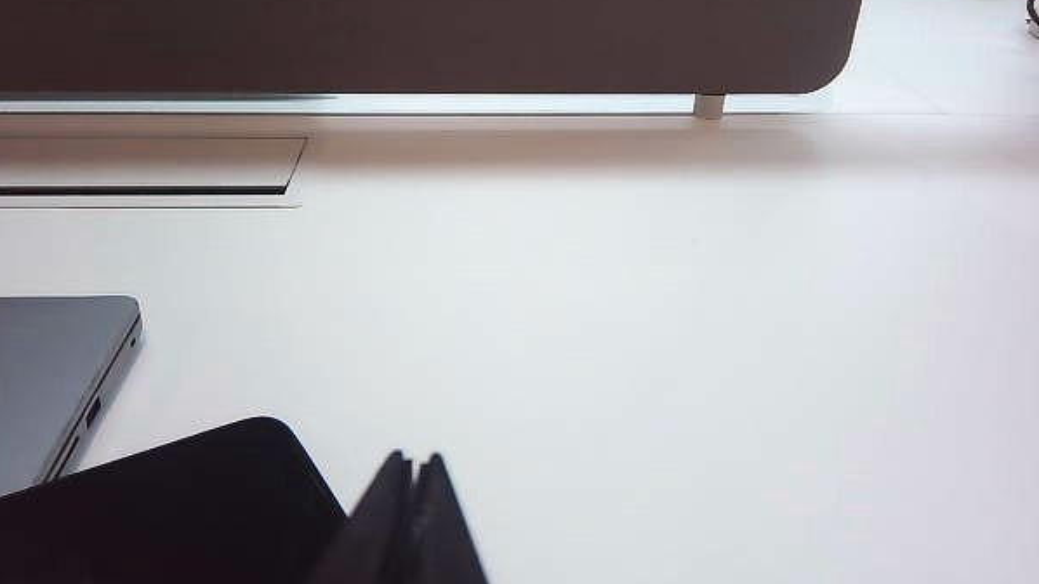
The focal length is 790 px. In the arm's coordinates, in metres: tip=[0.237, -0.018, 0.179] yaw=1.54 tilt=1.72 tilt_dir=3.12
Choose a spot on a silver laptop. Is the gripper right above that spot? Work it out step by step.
Silver laptop: pixel (25, 372)
Where the gripper would land: below the picture
Error right in the picture: about -0.185 m
Error up in the picture: about 0.192 m
Picture right, in the arm's axes = (cos(yaw), sin(yaw)) = (cos(1.54), sin(1.54)) = (0.031, 1.000)
Picture up, in the arm's axes = (-sin(yaw), cos(yaw)) = (-1.000, 0.031)
Move = error right * picture right + error up * picture up = -0.185 * (0.031, 1.000) + 0.192 * (-1.000, 0.031) = (-0.198, -0.179) m
New position = tip + move = (0.237, -0.018) + (-0.198, -0.179) = (0.039, -0.197) m
Length of the move = sqrt((-0.198)^2 + (-0.179)^2) = 0.267 m
Lined up (within 0.02 m)? 0.267 >= 0.02, so no
